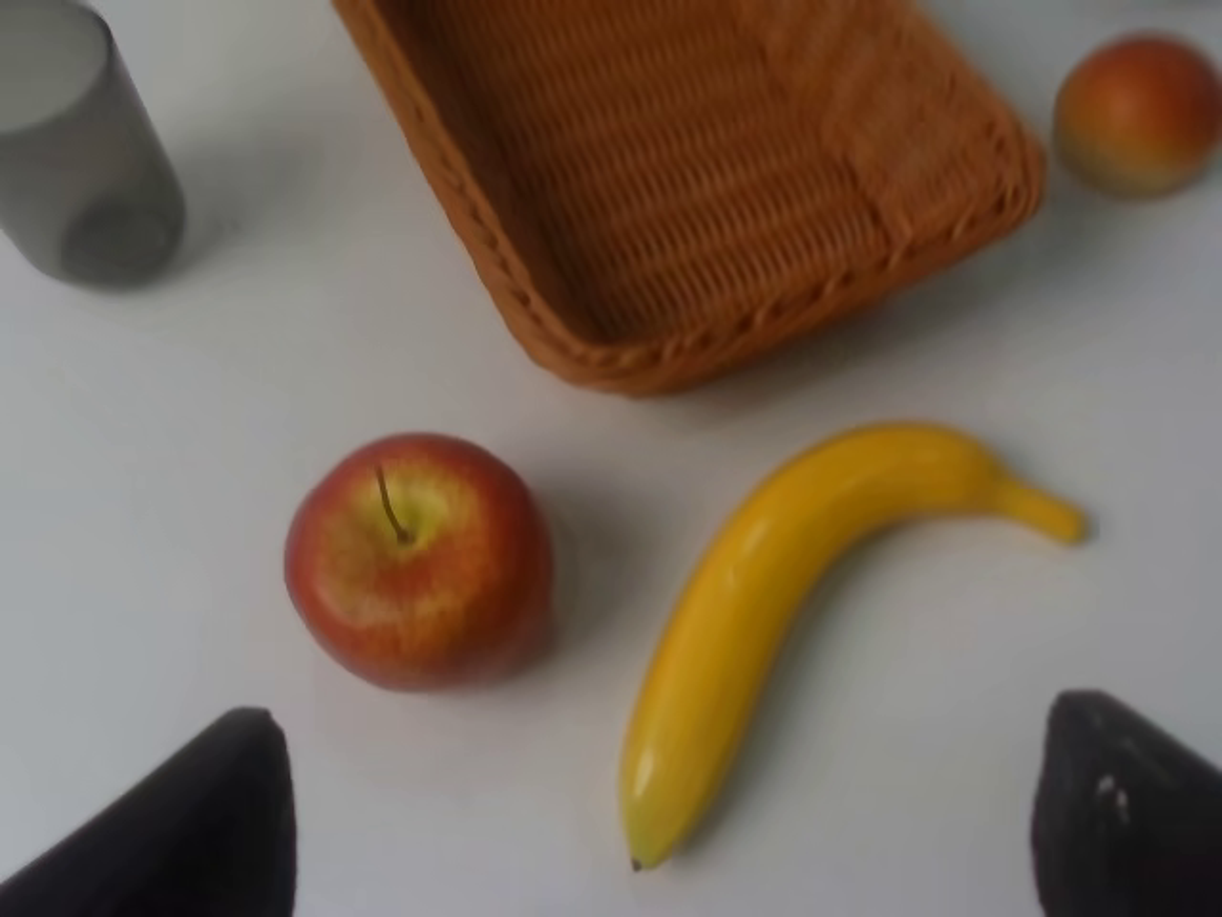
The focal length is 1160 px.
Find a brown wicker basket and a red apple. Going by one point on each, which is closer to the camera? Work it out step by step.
Brown wicker basket: at (965, 142), depth ≈ 45.3 cm
Red apple: at (421, 558), depth ≈ 35.5 cm
Comparison: 35.5 < 45.3
Closer to the camera: red apple
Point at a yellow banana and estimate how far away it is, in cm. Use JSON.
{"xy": [787, 595], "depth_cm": 38.7}
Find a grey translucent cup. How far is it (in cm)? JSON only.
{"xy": [77, 142], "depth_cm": 40.6}
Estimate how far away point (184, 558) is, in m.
0.427
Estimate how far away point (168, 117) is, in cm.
53.7
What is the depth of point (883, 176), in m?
0.495
